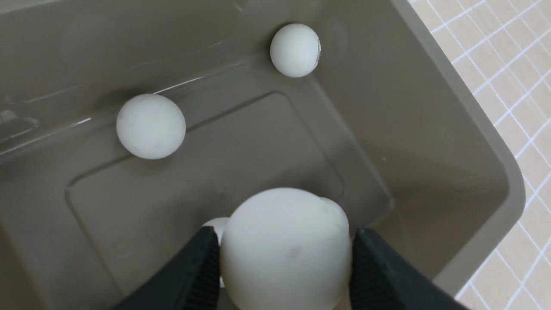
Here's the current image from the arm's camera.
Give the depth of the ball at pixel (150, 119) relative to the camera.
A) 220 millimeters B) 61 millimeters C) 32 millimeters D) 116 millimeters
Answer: A
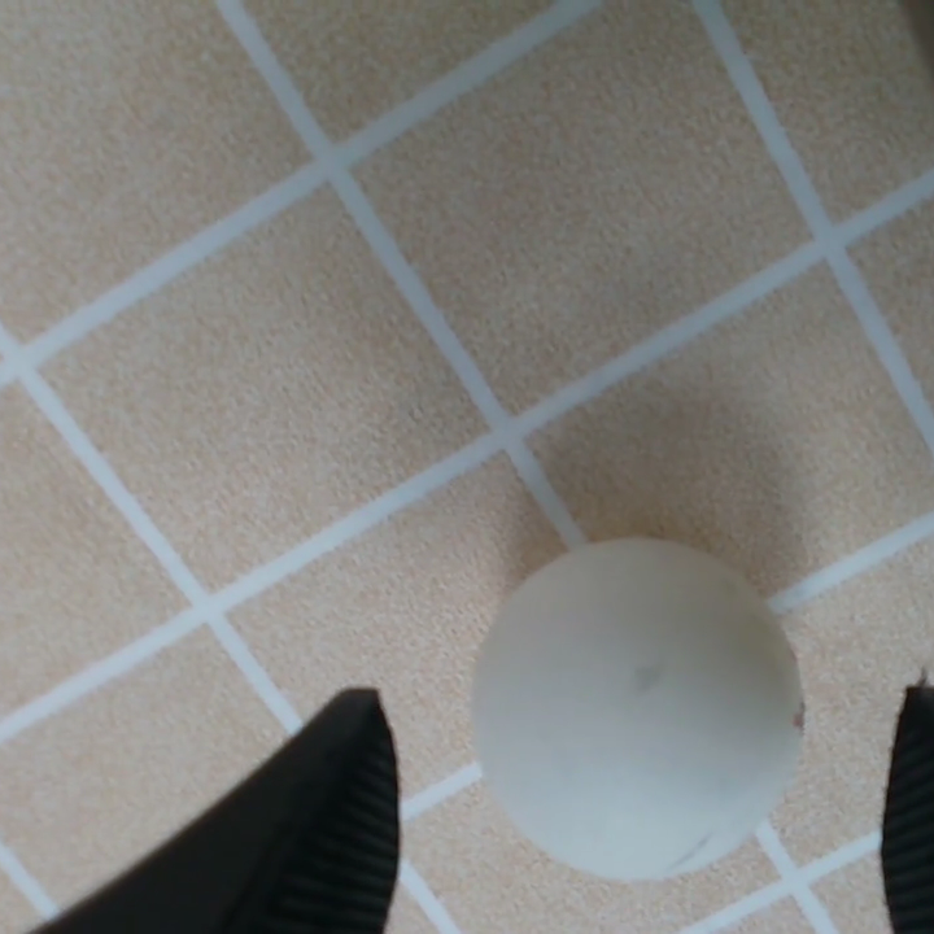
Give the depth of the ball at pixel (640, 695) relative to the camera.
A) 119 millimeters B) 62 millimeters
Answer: A
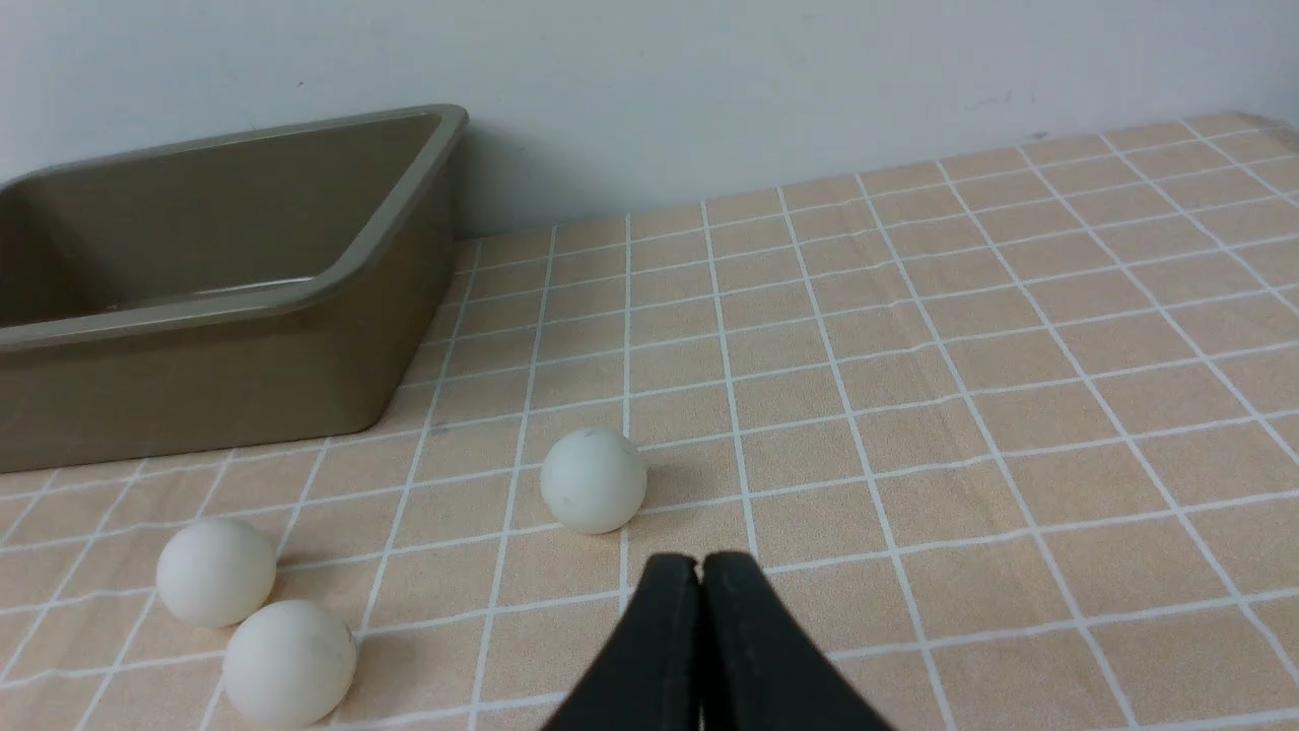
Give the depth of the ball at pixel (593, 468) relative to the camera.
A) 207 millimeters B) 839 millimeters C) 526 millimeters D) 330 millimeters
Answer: D
